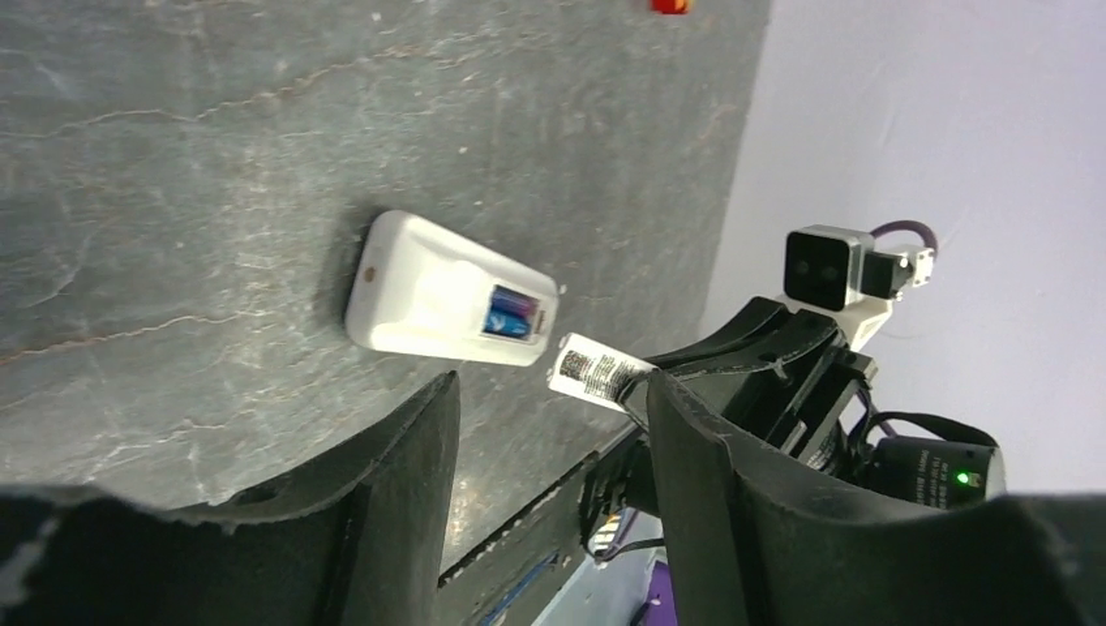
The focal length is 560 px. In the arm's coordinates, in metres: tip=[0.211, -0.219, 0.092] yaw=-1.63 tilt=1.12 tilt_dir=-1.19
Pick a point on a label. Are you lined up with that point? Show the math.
Label: at (592, 372)
Spot straight below the gripper: (322, 314)
Offset right in the picture ~ 0.066 m
Offset up in the picture ~ -0.039 m
Picture right, in the arm's axes = (cos(yaw), sin(yaw)) = (cos(-1.63), sin(-1.63)) = (-0.059, -0.998)
Picture up, in the arm's axes = (-sin(yaw), cos(yaw)) = (0.998, -0.059)
Move = offset right * picture right + offset up * picture up = 0.066 * (-0.059, -0.998) + (-0.039) * (0.998, -0.059) = (-0.043, -0.064) m
Target = tip + move = (0.211, -0.219) + (-0.043, -0.064) = (0.168, -0.283) m
Distance to move = sqrt((-0.043)**2 + (-0.064)**2) = 0.077 m
Lined up (within 0.02 m)? 0.077 >= 0.02, so no
